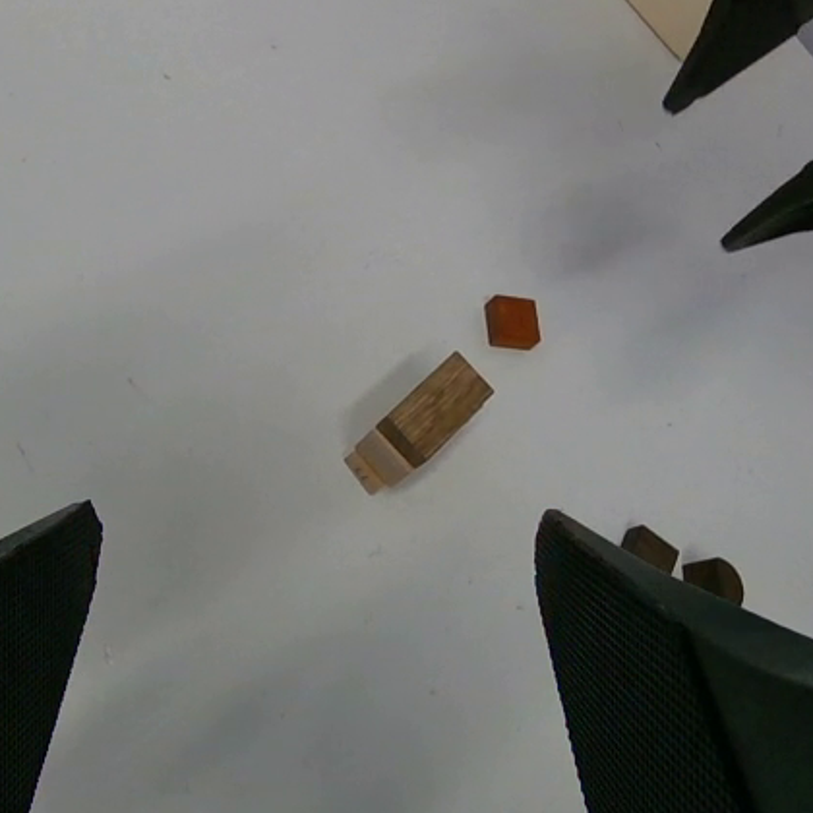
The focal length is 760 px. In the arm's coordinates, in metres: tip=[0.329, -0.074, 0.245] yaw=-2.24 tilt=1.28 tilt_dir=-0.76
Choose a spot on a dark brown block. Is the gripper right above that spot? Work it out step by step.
Dark brown block: pixel (510, 314)
Spot straight below the gripper: (180, 645)
Offset right in the picture ~ 0.183 m
Offset up in the picture ~ 0.209 m
Picture right, in the arm's axes = (cos(yaw), sin(yaw)) = (cos(-2.24), sin(-2.24)) = (-0.620, -0.784)
Picture up, in the arm's axes = (-sin(yaw), cos(yaw)) = (0.784, -0.620)
Move = offset right * picture right + offset up * picture up = 0.183 * (-0.620, -0.784) + 0.209 * (0.784, -0.620) = (0.050, -0.273) m
New position = tip + move = (0.329, -0.074) + (0.050, -0.273) = (0.379, -0.347) m
Distance to move = sqrt(0.050**2 + (-0.273)**2) = 0.278 m
Lined up (within 0.02 m)? 0.278 >= 0.02, so no
